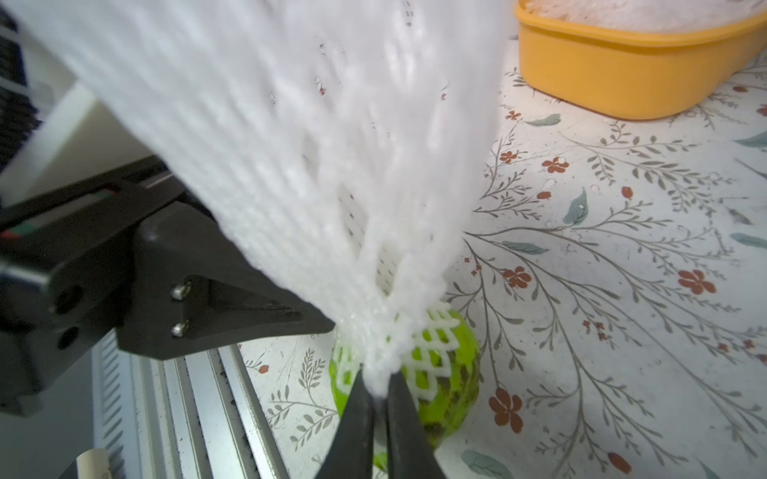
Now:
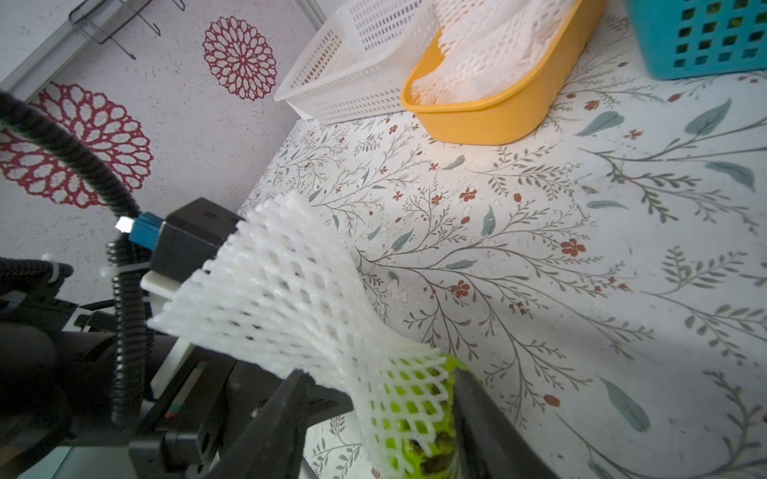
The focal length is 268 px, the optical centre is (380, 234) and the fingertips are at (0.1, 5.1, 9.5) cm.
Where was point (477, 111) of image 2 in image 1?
[630, 50]
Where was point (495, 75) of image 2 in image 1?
[688, 7]
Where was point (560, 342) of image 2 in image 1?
[649, 394]
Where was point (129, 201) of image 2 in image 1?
out of view
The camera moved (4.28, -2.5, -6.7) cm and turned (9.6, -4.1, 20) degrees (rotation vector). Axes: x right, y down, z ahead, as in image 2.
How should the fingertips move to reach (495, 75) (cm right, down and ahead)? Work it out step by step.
Same point in image 1: (688, 7)
Lens distortion: small
Without the rotation = (688, 7) rotated by (-9.6, 4.1, -20) degrees = (600, -21)
Disparity in x = 600 - 495 = 105 px
Pixels from centre = 600 - 380 = 220 px
Depth = (focal length * move right - pixels from centre * move ahead) / disparity = (268 * 4.28 - 220 * (-6.7)) / 105 = (1147.04 - (-1474)) / 105 = 2621.04 / 105 = 25.0 cm
Right of the camera: about 10.8 cm
Down from the camera: about -13.9 cm
From the fingertips = (right, down, depth) - fingertips = (10.8, -13.9, 25.0) - (0.1, 5.1, 9.5) = (10.7, -19.0, 15.5) cm
Between the fingers? no
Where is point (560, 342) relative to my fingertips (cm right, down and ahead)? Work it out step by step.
Same point in image 1: (649, 394)
Lens distortion: small
Without the rotation = (649, 394) rotated by (-9.6, 4.1, -20) degrees = (776, 348)
Disparity in x = 776 - 560 = 216 px
Pixels from centre = 776 - 380 = 396 px
Depth = (focal length * move right - pixels from centre * move ahead) / disparity = (268 * 4.28 - 396 * (-6.7)) / 216 = (1147.04 - (-2653.2)) / 216 = 3800.24 / 216 = 17.6 cm
Right of the camera: about 11.9 cm
Down from the camera: about 6.6 cm
From the fingertips = (right, down, depth) - fingertips = (11.9, 6.6, 17.6) - (0.1, 5.1, 9.5) = (11.8, 1.5, 8.1) cm
Between the fingers? no
